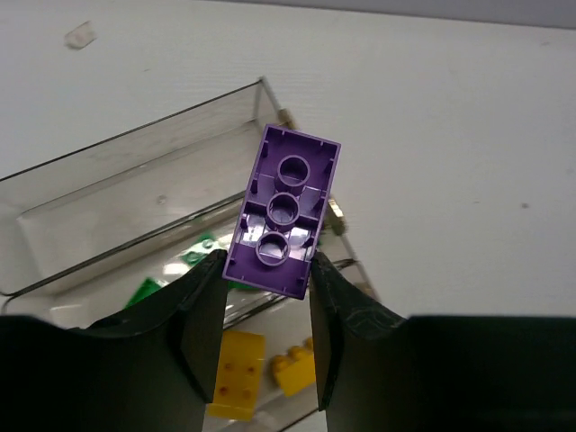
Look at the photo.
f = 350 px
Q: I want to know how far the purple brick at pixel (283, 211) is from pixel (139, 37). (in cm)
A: 29.7 centimetres
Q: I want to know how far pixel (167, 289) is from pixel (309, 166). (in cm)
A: 7.2 centimetres
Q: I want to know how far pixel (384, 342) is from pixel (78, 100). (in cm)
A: 35.8 centimetres
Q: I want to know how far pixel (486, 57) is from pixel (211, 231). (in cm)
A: 35.9 centimetres
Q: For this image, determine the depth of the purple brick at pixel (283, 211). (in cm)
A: 13.7 centimetres
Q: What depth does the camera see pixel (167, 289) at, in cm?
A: 9.9 centimetres
